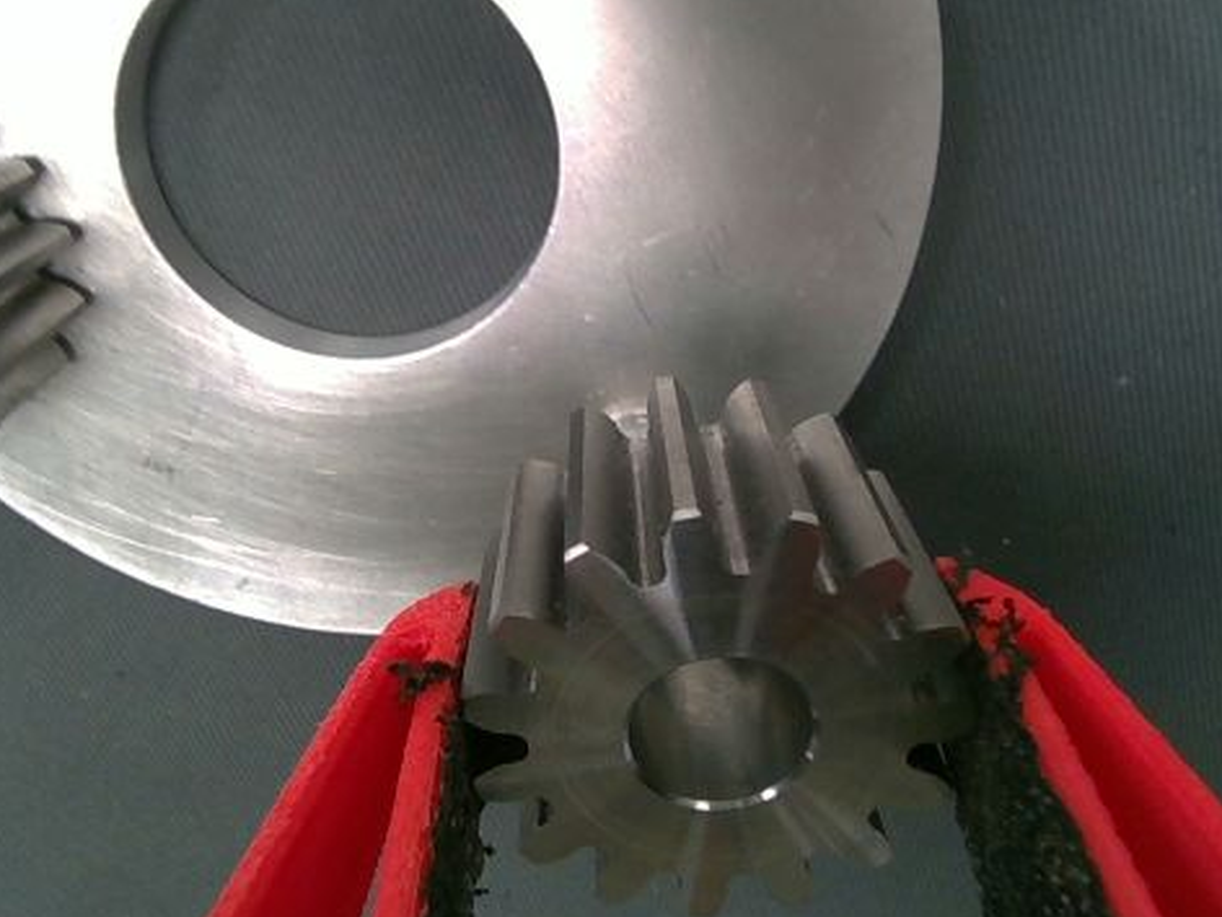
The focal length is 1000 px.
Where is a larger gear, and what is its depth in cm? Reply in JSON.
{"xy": [715, 674], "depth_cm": 8.4}
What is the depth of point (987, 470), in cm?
14.1
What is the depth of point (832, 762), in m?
0.08
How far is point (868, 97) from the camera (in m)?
0.12
